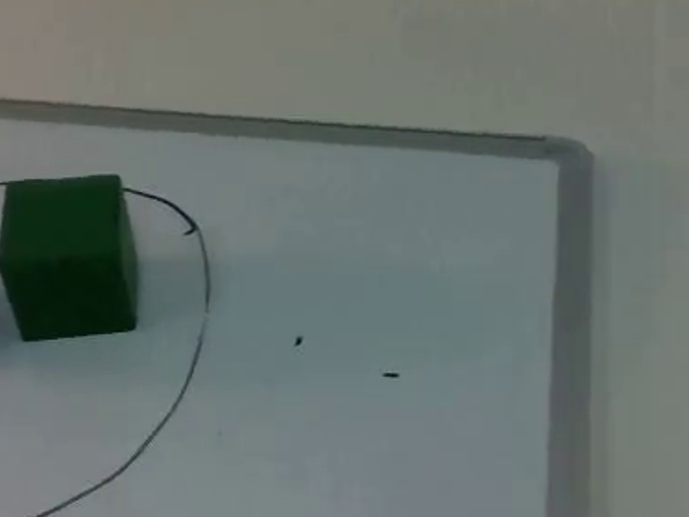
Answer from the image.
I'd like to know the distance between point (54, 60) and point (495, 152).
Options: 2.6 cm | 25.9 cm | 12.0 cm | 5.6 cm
25.9 cm
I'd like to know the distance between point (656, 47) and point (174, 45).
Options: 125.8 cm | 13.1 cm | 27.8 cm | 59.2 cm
27.8 cm
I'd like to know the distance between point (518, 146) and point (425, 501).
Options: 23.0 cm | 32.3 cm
23.0 cm
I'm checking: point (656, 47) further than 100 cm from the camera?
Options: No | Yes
No
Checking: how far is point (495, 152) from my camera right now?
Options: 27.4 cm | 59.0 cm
59.0 cm
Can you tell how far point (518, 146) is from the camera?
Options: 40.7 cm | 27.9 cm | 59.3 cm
59.3 cm
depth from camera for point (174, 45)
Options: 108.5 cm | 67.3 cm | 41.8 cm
67.3 cm
